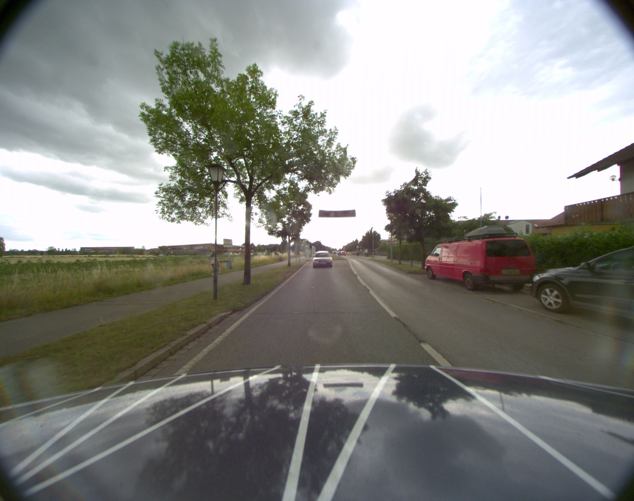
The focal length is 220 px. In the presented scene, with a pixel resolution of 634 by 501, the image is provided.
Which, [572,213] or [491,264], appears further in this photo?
[572,213]

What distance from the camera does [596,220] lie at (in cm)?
1171

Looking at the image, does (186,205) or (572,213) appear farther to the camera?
(572,213)

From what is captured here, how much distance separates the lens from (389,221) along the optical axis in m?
21.5

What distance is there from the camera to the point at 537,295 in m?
5.63

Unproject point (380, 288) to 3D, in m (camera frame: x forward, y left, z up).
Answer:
(9.63, -2.71, -1.54)

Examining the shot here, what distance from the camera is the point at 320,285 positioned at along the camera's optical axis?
10355 mm

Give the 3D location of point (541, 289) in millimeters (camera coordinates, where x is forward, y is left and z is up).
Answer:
(5440, -5458, -887)

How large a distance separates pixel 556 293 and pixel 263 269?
62.2 feet

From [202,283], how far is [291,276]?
5.18 metres

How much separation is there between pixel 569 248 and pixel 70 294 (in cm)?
1900

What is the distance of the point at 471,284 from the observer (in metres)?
8.04

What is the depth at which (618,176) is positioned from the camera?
467 inches

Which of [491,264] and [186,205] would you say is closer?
[491,264]

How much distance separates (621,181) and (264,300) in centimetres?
1928

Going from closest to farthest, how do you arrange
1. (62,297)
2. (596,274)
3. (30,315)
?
(596,274) → (30,315) → (62,297)

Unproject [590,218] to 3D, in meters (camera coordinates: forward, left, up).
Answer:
(12.06, -14.72, 1.85)

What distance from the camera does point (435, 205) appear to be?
12.8 metres

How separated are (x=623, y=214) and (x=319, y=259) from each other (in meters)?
17.7

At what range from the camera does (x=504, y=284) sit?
290 inches

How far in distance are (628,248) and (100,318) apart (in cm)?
1641

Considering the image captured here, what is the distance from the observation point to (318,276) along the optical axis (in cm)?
1391

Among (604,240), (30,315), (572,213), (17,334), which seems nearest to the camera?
(17,334)
